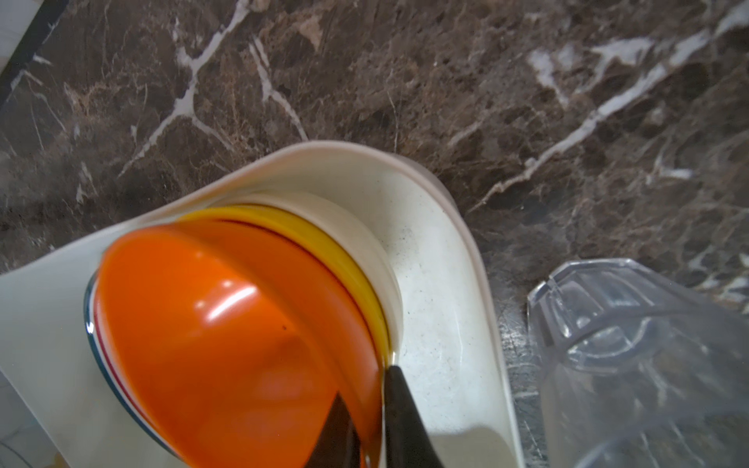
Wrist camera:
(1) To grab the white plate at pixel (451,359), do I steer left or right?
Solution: right
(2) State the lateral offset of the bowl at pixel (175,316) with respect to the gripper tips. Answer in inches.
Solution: left by 3.1 in
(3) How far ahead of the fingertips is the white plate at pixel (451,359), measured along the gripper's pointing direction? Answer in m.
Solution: 0.056 m
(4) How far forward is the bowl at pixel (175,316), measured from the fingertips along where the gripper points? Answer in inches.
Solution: 0.7 in
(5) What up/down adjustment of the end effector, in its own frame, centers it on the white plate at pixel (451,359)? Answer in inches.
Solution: down by 2.4 in
